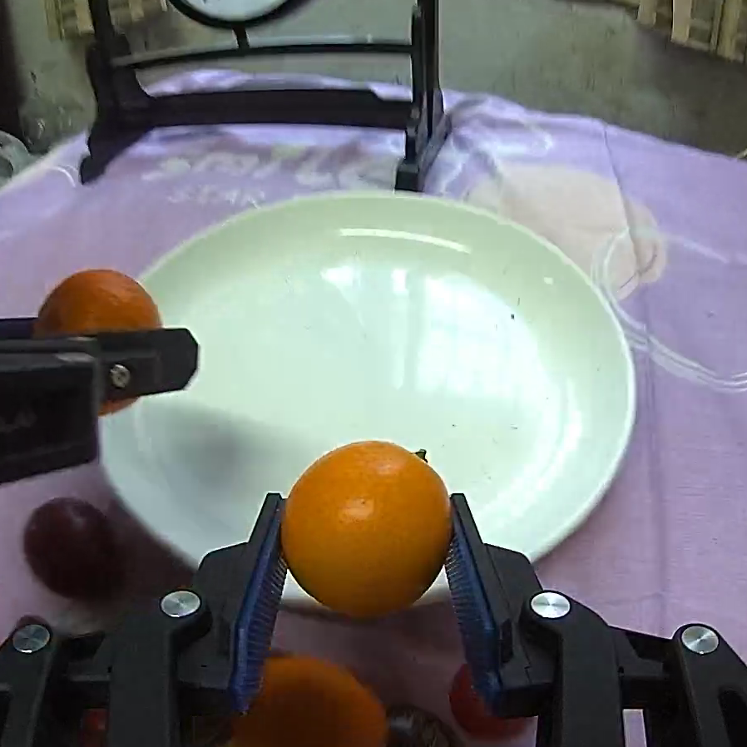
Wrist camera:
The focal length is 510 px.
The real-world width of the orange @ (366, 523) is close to 3.5 centimeters.
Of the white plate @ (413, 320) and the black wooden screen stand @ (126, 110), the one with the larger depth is the black wooden screen stand.
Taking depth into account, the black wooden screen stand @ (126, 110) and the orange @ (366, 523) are 55.0 centimeters apart.
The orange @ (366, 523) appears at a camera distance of 9.8 centimeters.
